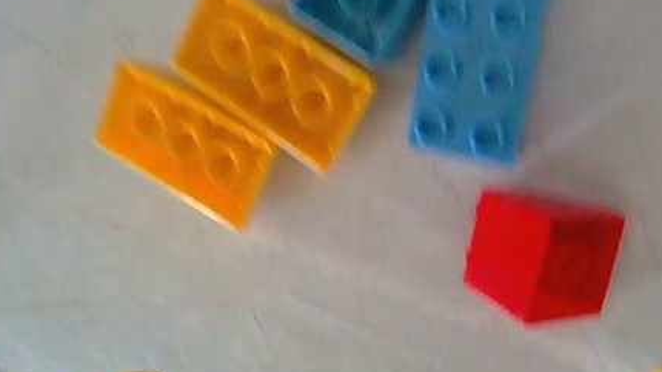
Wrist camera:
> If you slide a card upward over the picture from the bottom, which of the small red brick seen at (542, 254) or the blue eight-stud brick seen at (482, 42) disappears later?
the blue eight-stud brick
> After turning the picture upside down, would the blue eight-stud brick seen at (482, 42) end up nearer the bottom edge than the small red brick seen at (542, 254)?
yes
